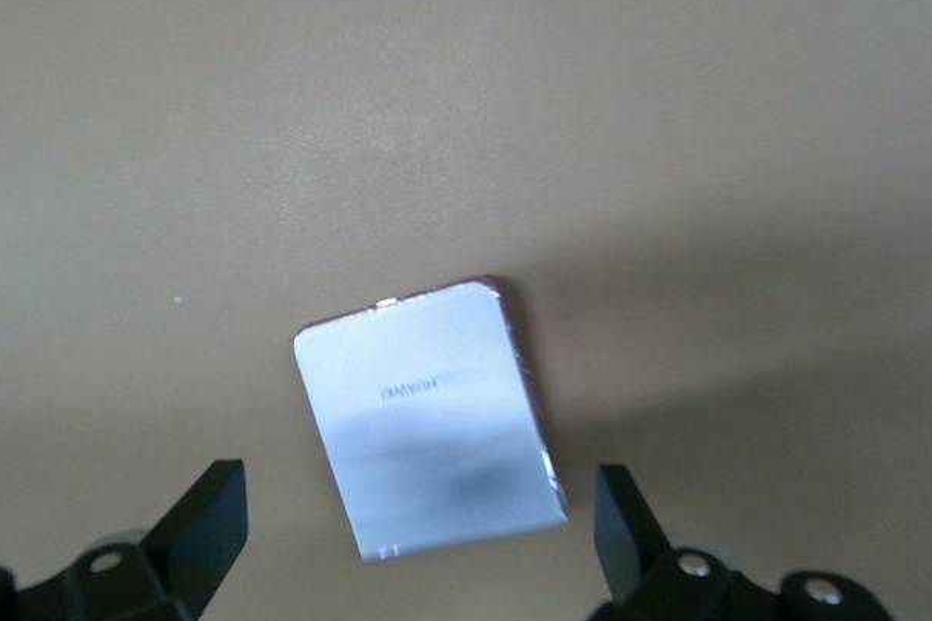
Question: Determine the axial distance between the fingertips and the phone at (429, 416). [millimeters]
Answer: 32 millimetres in the pointing direction.

